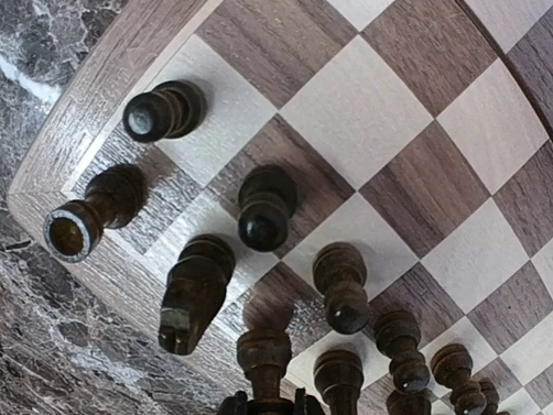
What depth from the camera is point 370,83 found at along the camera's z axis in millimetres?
93

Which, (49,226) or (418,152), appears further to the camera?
(418,152)

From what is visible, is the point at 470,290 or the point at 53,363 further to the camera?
the point at 53,363

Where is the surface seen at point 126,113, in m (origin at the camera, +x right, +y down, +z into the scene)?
(-0.031, -0.019, 0.072)

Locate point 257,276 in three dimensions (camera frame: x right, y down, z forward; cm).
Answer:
(-0.6, 2.1, 11.2)

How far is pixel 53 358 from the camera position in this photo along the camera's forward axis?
0.16 m

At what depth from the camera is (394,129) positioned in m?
0.10

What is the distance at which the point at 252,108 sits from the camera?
0.315ft

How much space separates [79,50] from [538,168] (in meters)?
0.16

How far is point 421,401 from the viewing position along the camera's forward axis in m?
0.12

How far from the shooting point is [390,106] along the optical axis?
0.10m

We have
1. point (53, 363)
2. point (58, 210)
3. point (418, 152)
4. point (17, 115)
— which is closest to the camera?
point (58, 210)

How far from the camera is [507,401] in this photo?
131 millimetres

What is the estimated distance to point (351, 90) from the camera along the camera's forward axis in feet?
0.31

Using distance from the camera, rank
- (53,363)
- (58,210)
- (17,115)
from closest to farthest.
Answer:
(58,210)
(17,115)
(53,363)

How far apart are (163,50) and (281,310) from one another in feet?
0.28

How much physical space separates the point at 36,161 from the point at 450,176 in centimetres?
12.5

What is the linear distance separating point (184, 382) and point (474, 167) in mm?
150

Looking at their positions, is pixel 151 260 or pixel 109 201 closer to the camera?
pixel 109 201

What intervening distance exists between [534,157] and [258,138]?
0.276ft

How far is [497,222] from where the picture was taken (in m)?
0.10

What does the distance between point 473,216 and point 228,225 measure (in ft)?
0.24

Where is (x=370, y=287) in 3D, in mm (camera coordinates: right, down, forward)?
(29, 25, 113)
